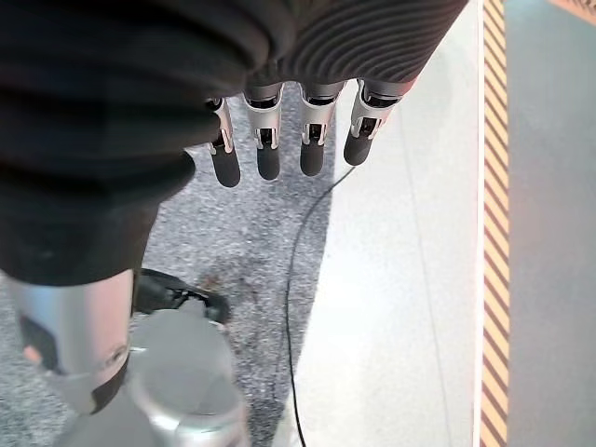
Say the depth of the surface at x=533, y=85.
89.9 centimetres

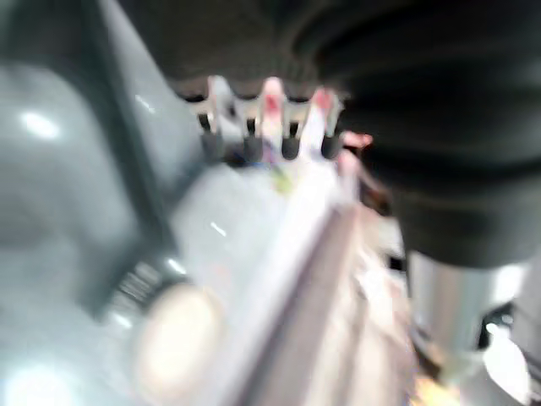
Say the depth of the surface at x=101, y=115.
34.2 centimetres

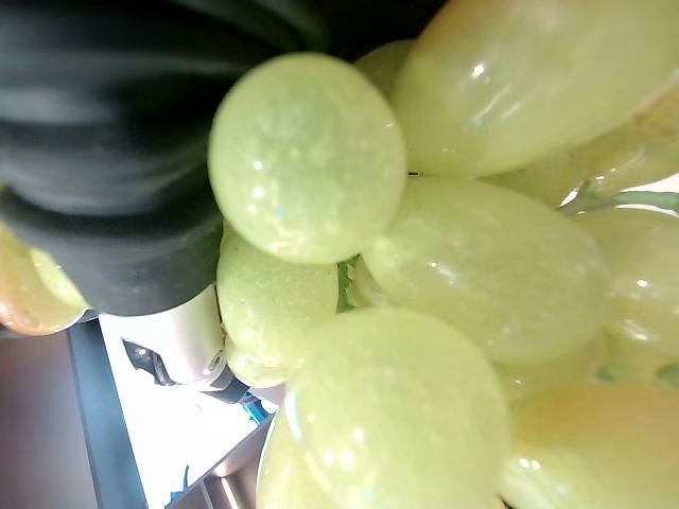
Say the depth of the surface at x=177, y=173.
5.2 centimetres

